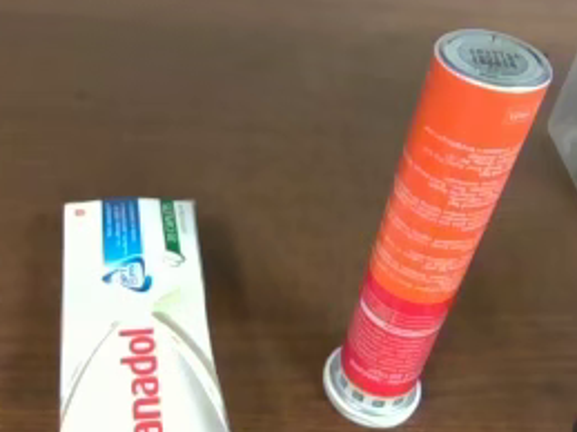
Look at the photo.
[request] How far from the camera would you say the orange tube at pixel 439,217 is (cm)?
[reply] 19 centimetres.
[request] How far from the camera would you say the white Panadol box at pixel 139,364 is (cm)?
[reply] 23 centimetres.
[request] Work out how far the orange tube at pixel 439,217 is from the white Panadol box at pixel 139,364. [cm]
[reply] 10 centimetres.
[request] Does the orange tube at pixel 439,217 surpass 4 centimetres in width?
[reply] No.
